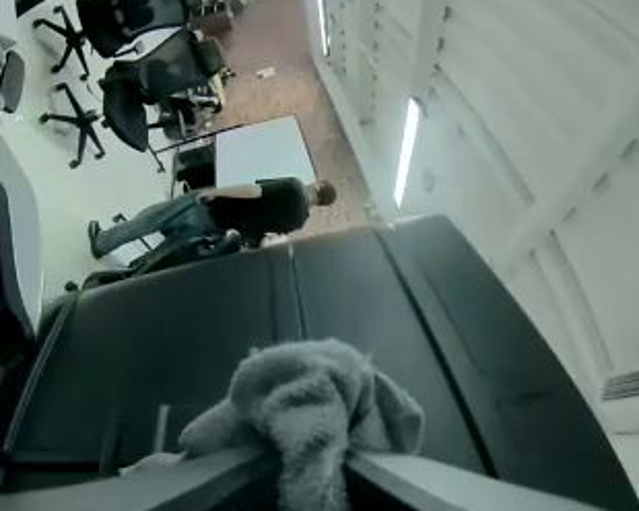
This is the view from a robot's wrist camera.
Query: What's the camera's distance to point (483, 485), in cm? Number only.
Result: 6.2
Query: dist point (225, 324) to the cloth at (304, 400), in cm? Number only.
Result: 23.5
Query: Give the 3D distance separating point (79, 75) and point (378, 384). (Unit: cm) Number only.
Result: 332.3
Query: How far away from the viewer does point (79, 75) sit, in cm? Number only.
Result: 211.7
Query: Q: distance between point (483, 485) and point (260, 159), in cm? Number only.
Result: 300.2
